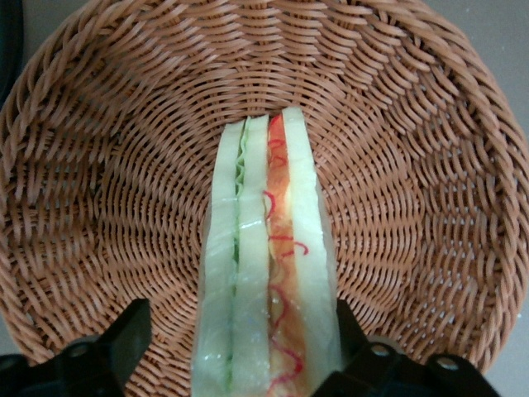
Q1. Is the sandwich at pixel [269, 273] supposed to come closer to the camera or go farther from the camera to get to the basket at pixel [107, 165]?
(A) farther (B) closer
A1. A

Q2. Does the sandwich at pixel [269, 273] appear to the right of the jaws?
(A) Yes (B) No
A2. A

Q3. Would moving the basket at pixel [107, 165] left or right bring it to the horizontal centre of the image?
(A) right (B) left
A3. A

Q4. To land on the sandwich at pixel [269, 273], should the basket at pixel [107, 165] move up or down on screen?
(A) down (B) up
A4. A

